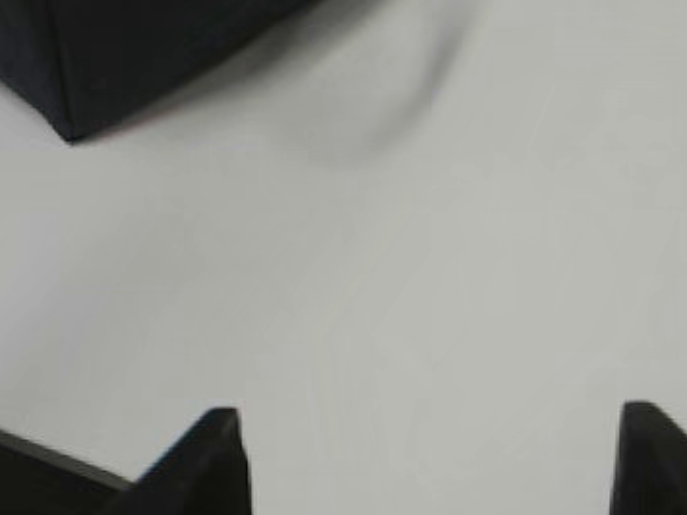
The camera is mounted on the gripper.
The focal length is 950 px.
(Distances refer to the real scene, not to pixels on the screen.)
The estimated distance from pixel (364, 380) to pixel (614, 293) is 117mm.
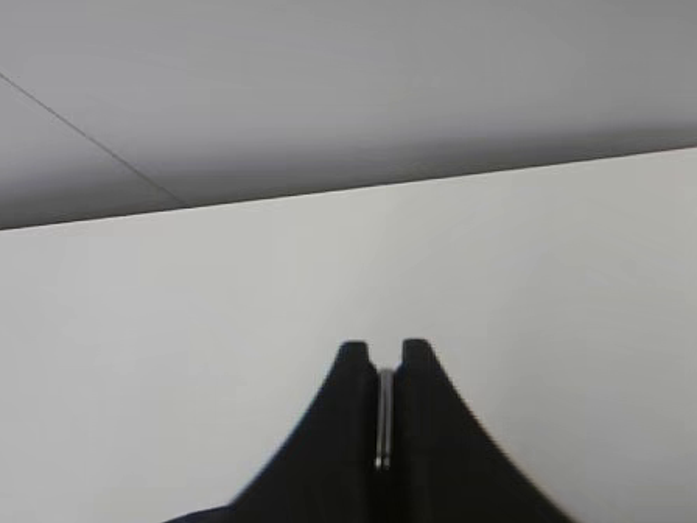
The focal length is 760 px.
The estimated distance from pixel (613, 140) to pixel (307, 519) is 333mm.
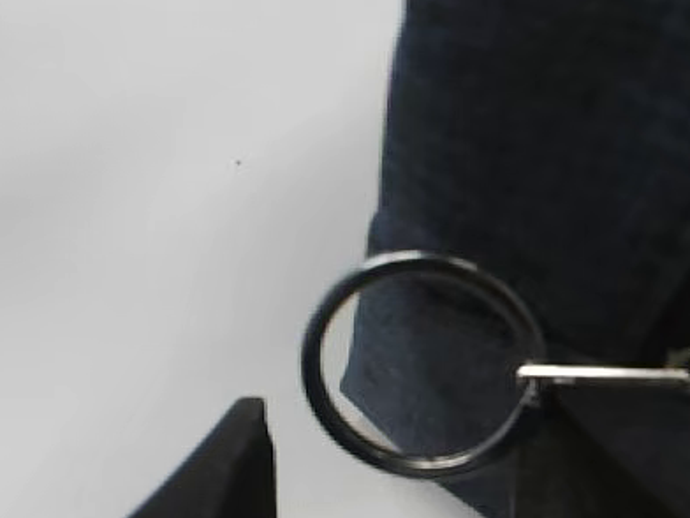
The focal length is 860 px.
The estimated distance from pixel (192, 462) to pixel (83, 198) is 170mm.
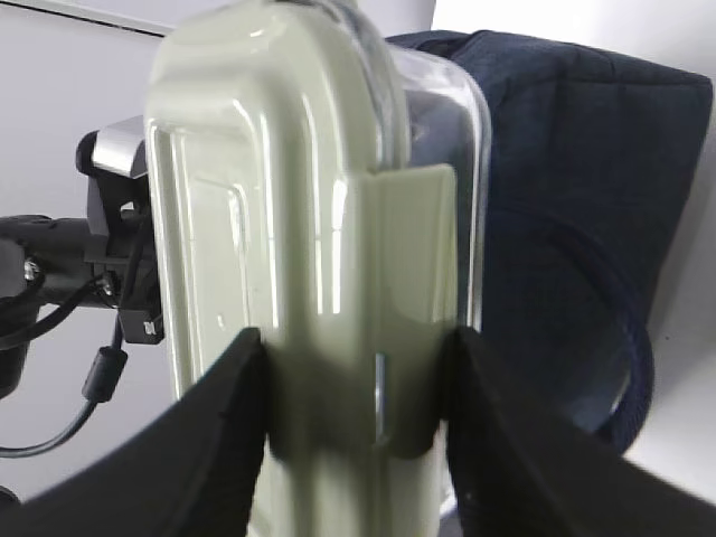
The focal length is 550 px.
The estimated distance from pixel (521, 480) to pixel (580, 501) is 8mm.
